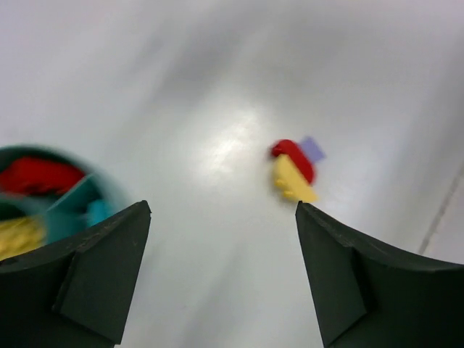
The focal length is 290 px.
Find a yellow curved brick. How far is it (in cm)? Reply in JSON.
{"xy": [288, 179], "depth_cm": 31.3}
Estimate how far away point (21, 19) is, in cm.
33.0
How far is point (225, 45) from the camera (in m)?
0.357
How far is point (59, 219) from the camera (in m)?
0.235
